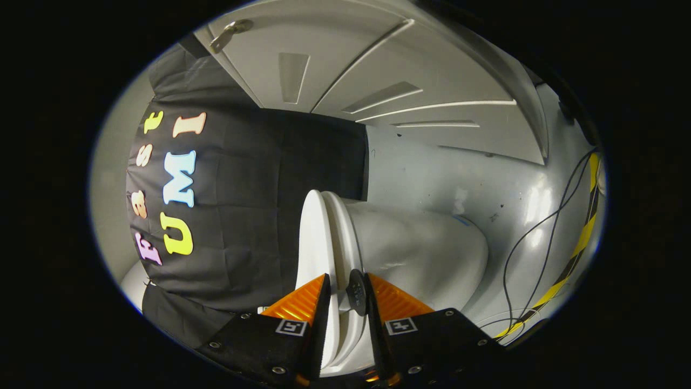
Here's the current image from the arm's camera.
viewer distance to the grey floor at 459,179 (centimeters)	33.9
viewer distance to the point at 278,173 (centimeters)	91.5
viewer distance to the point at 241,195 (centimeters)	85.3
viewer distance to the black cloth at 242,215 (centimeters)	86.6
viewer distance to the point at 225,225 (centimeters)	83.4
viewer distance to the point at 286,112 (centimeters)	88.3
